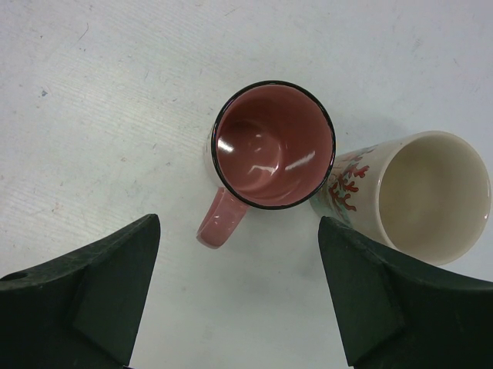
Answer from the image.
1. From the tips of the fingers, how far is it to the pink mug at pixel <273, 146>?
17.6 cm
